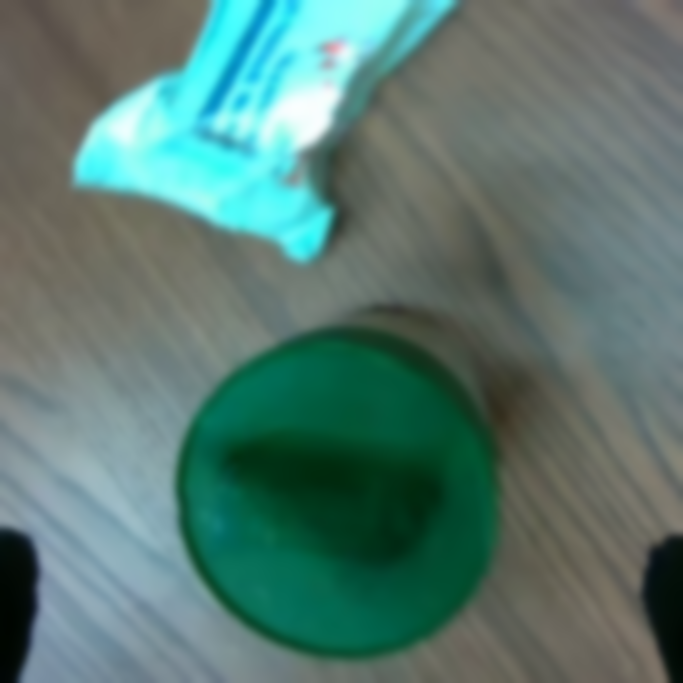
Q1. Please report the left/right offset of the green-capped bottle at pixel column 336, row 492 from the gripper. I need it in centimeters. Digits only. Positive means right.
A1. -0.4

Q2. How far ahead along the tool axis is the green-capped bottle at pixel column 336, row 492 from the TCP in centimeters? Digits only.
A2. 2.5

